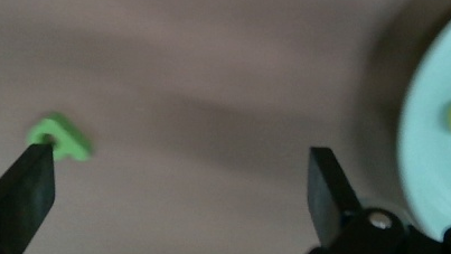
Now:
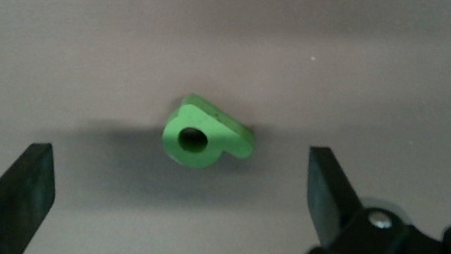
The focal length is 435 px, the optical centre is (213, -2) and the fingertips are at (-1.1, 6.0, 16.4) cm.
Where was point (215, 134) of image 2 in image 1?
[64, 141]
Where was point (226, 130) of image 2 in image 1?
[72, 140]
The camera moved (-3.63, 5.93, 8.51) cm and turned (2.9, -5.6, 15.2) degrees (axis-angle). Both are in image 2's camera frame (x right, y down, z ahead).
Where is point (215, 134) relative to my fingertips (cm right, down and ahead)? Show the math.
Same point in image 1: (64, 141)
Lens distortion: small
Corrected for the turn = (64, 141) rotated by (-2.9, 5.6, -15.2) degrees = (152, 191)
Parallax in x = 152 - 215 = -63 px
Pixels from centre = 152 - 213 = -61 px
Depth = (focal length * move right - pixels from centre * move ahead) / parallax = (435 * (-3.63) - (-61) * 8.51) / (-63) = (-1579.05 - (-519.11)) / (-63) = -1059.94 / (-63) = 16.8 cm
Right of the camera = (x - centre x) * depth / focal length = (215 - 213) * 16.8 / 435 = 0.1 cm
Down from the camera = (y - centre y) * depth / focal length = (134 - (-2)) * 16.8 / 435 = 5.3 cm
From the fingertips = (right, down, depth) - fingertips = (0.1, 5.3, 16.8) - (-1.1, 6.0, 16.4) = (1.2, -0.7, 0.4) cm
Between the fingers? yes
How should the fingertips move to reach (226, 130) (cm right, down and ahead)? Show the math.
Same point in image 1: (72, 140)
Lens distortion: small
Corrected for the turn = (72, 140) rotated by (-2.9, 5.6, -15.2) degrees = (159, 188)
Parallax in x = 159 - 226 = -67 px
Pixels from centre = 159 - 213 = -54 px
Depth = (focal length * move right - pixels from centre * move ahead) / parallax = (435 * (-3.63) - (-54) * 8.51) / (-67) = (-1579.05 - (-459.54)) / (-67) = -1119.51 / (-67) = 16.7 cm
Right of the camera = (x - centre x) * depth / focal length = (226 - 213) * 16.7 / 435 = 0.5 cm
Down from the camera = (y - centre y) * depth / focal length = (130 - (-2)) * 16.7 / 435 = 5.1 cm
From the fingertips = (right, down, depth) - fingertips = (0.5, 5.1, 16.7) - (-1.1, 6.0, 16.4) = (1.6, -0.9, 0.3) cm
Between the fingers? yes
